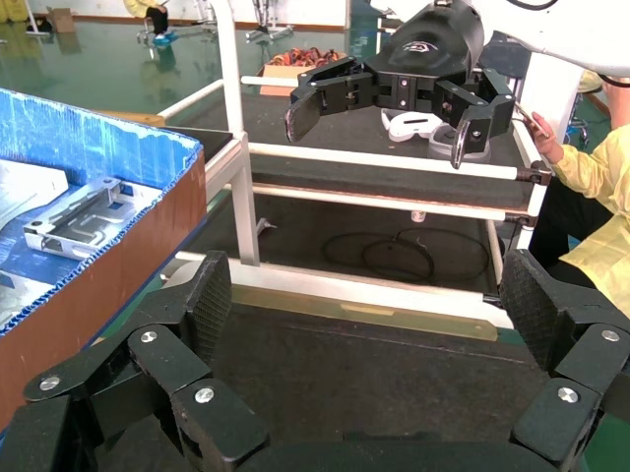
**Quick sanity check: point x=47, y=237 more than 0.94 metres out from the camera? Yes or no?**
No.

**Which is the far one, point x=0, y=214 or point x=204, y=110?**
Point x=204, y=110.

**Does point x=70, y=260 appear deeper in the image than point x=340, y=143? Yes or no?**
No.

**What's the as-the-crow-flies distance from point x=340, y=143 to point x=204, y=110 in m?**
0.521 metres.

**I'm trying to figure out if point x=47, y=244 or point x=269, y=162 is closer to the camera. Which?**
Point x=47, y=244.

